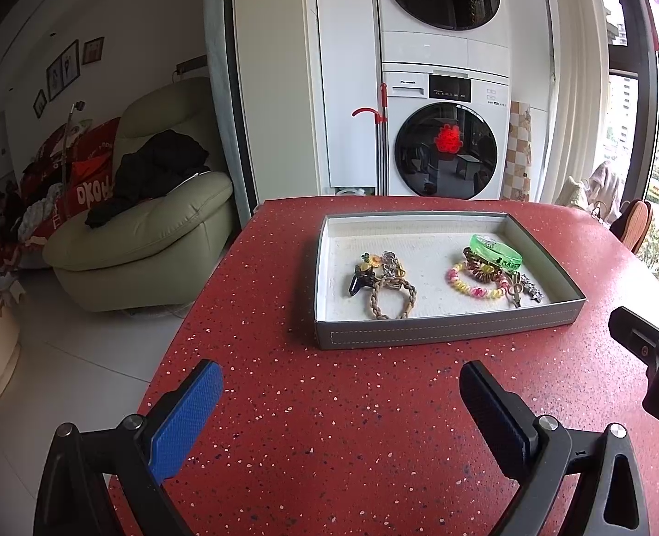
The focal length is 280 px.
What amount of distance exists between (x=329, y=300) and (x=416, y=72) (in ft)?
3.770

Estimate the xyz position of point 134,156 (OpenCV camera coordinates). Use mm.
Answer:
(-851, -490, 962)

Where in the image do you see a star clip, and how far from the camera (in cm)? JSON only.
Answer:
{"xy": [532, 287], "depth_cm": 27.2}

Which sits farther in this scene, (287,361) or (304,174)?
(304,174)

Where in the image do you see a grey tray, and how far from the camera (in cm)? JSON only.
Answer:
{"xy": [448, 331], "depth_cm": 23.3}

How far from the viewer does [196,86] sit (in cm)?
117.4

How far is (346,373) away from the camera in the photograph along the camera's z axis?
0.230m

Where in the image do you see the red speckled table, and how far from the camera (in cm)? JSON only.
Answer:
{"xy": [337, 448], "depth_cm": 17.4}

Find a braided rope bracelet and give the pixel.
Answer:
(390, 299)

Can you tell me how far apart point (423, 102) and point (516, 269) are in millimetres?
1050

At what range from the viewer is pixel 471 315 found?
22.1cm

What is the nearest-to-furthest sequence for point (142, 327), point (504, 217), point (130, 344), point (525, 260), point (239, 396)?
1. point (239, 396)
2. point (525, 260)
3. point (504, 217)
4. point (130, 344)
5. point (142, 327)

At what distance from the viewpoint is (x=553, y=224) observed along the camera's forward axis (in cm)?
42.5

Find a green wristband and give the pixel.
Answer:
[497,252]

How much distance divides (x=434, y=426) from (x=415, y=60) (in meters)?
1.283

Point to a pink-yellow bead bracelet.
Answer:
[475, 284]

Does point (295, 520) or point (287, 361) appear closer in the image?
point (295, 520)

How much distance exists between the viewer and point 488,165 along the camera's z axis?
114.5 centimetres

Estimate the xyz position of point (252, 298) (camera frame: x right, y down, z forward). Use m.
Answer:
(-0.091, 0.036, 0.327)

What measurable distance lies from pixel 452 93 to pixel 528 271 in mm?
1055

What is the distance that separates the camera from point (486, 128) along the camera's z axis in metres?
1.046

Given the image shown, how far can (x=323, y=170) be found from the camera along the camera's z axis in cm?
117.0

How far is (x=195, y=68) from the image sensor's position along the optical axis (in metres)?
1.428
